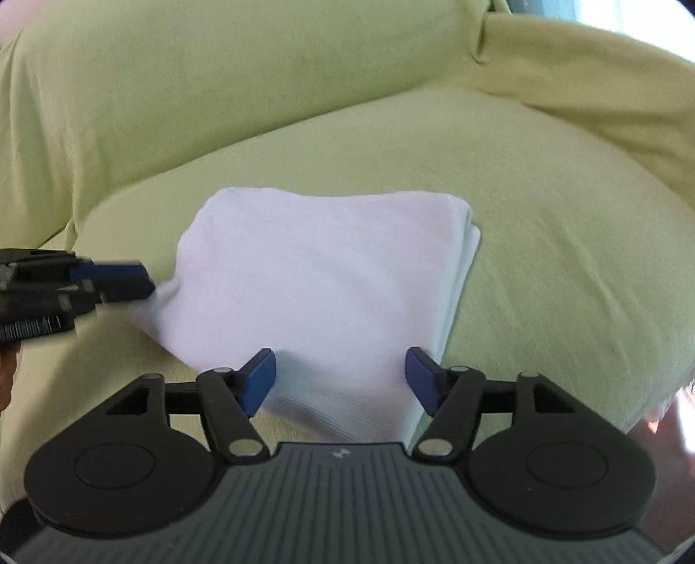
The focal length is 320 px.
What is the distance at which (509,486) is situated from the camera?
4.5 cm

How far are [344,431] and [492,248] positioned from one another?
0.138 m

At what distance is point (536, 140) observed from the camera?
29.3 centimetres

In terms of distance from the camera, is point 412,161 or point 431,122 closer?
point 412,161

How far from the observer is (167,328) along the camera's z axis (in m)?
0.180

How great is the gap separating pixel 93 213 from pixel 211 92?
270mm

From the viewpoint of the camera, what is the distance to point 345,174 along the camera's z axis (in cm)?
28.3

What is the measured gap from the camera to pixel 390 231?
17.6cm

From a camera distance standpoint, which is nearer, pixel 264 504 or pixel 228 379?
pixel 264 504

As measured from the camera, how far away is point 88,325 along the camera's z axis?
0.682ft

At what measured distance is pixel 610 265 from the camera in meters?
0.160

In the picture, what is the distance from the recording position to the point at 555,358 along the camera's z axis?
13.4 centimetres

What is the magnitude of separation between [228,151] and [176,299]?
0.313m

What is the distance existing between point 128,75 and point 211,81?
142 mm

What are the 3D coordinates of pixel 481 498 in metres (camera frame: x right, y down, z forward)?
(0.024, 0.037, 0.045)

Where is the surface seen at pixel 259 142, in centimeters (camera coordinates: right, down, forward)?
(-12.6, -21.0, 41.7)

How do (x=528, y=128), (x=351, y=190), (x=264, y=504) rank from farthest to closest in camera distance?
(x=528, y=128) > (x=351, y=190) > (x=264, y=504)

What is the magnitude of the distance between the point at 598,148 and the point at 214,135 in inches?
21.79

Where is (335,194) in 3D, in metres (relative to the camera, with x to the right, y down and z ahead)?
(-0.010, -0.077, 0.258)

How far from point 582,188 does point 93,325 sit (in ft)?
1.407

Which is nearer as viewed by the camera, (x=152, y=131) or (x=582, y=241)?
(x=582, y=241)

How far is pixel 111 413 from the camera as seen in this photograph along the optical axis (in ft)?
0.206

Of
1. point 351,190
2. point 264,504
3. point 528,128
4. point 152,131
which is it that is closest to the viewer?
point 264,504
